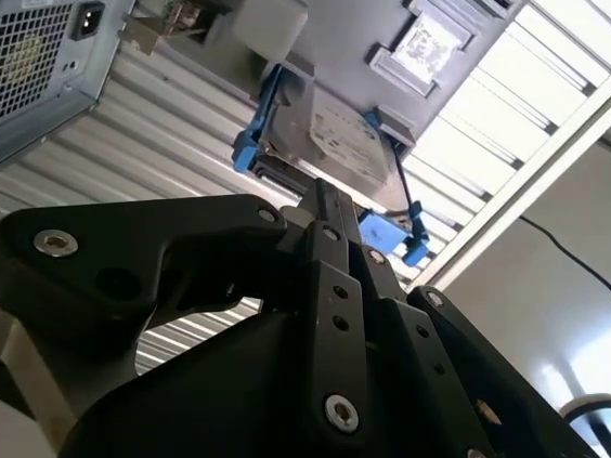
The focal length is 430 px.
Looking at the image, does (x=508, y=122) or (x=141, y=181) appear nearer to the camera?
(x=508, y=122)

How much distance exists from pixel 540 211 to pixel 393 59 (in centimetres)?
73.4

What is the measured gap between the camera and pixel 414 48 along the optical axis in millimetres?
307

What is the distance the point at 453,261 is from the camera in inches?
17.08

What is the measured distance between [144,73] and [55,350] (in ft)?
1.06

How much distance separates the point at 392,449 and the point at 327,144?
202mm

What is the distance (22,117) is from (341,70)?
22.2 cm

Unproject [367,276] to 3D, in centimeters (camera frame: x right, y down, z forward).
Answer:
(1.6, 1.2, 11.1)

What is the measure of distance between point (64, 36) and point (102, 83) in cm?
7.3

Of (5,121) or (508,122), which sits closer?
(5,121)

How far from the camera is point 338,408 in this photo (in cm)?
6.4

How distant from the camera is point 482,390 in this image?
0.09 m

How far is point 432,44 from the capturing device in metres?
0.30

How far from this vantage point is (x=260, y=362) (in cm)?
7.5

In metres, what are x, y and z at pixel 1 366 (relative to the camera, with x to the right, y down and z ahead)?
(-0.052, 0.024, 0.074)

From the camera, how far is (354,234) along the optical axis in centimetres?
13.0

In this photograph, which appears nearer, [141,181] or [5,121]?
[5,121]

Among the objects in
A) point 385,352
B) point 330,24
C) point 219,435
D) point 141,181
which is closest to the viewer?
point 219,435

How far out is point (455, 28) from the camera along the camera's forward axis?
0.30 meters

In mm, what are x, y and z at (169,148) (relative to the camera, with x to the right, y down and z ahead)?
(-119, -71, 376)

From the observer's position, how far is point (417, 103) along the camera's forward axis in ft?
1.11

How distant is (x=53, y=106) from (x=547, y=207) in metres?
0.90

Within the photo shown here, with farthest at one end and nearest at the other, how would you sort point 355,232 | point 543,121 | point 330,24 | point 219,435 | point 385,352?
point 543,121
point 330,24
point 355,232
point 385,352
point 219,435
